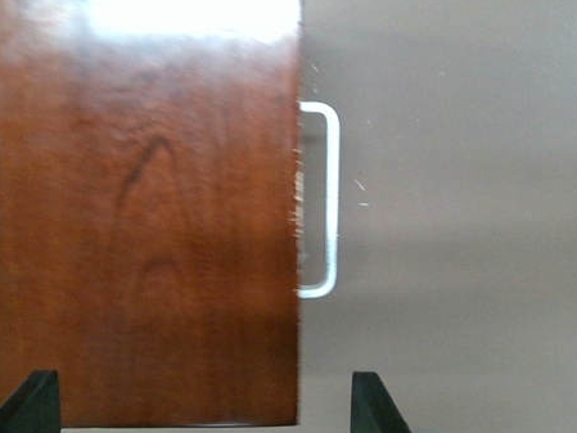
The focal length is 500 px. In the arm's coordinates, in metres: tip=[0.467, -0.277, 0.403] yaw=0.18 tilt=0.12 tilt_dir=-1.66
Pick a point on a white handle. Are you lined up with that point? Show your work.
White handle: pixel (324, 287)
Where the gripper would land: (232, 225)
Gap right in the picture ≈ 0.075 m
Gap up in the picture ≈ -0.072 m
Picture right, in the arm's axes = (cos(yaw), sin(yaw)) = (cos(0.18), sin(0.18)) = (0.984, 0.179)
Picture up, in the arm's axes = (-sin(yaw), cos(yaw)) = (-0.179, 0.984)
Move = gap right × picture right + gap up × picture up = 0.075 × (0.984, 0.179) + (-0.072) × (-0.179, 0.984) = (0.087, -0.057) m
Goal = tip + move = (0.467, -0.277) + (0.087, -0.057) = (0.554, -0.334) m
Length of the move = √(0.087² + (-0.057)²) = 0.104 m
Lined up (within 0.02 m)? 0.104 ≥ 0.02, so no
